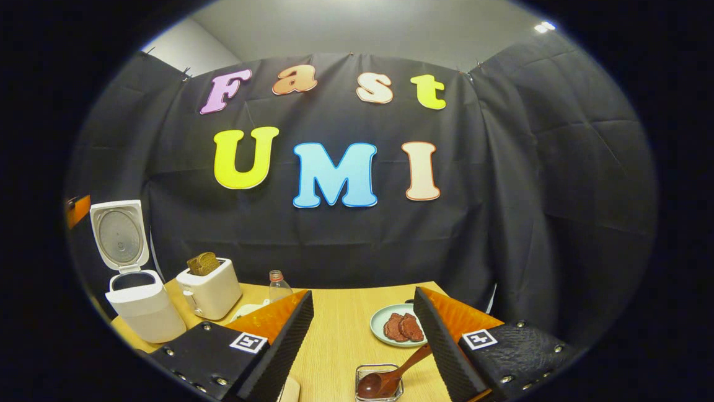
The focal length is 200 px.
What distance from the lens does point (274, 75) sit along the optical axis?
0.79m

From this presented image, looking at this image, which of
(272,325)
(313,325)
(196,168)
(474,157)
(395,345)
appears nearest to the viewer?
(272,325)

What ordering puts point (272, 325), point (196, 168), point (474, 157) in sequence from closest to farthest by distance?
point (272, 325), point (196, 168), point (474, 157)

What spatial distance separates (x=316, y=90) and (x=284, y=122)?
0.808 feet

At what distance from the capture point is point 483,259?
76.8 cm

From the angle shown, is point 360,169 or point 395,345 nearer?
point 395,345

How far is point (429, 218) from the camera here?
0.85 metres

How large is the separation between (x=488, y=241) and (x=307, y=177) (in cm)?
90.5

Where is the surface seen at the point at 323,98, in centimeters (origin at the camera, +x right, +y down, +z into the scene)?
(-16.3, -56.4, 84.9)

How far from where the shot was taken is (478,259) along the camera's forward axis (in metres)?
0.78

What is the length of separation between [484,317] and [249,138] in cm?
100.9

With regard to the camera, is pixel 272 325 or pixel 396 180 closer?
pixel 272 325

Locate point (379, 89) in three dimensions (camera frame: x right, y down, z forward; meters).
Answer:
(0.114, -0.667, 0.891)

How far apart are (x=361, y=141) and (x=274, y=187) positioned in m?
0.45

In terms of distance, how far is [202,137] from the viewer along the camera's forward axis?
2.425 feet

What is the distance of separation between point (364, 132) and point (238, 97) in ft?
2.32

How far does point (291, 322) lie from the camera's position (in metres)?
0.09

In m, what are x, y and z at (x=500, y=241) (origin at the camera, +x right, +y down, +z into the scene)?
(0.643, 0.197, 0.711)

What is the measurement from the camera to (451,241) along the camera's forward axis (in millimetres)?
845

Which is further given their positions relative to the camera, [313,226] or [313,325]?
[313,226]

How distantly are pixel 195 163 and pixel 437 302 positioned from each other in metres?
1.11

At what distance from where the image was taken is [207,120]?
736mm

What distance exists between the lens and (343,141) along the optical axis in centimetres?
85.6
